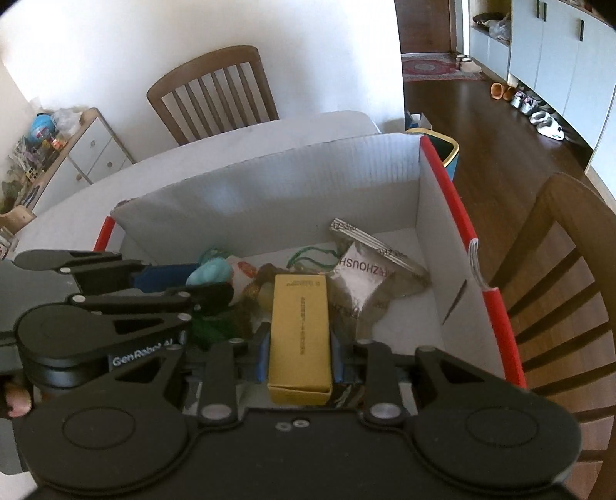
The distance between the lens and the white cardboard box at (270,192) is 22 centimeters.
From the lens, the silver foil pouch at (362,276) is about 20 centimeters away.
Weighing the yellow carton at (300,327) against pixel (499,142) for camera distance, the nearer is the yellow carton at (300,327).
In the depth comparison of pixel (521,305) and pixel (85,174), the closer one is pixel (521,305).
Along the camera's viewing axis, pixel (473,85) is 168 centimeters out.
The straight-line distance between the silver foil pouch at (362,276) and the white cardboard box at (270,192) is 10 centimeters.
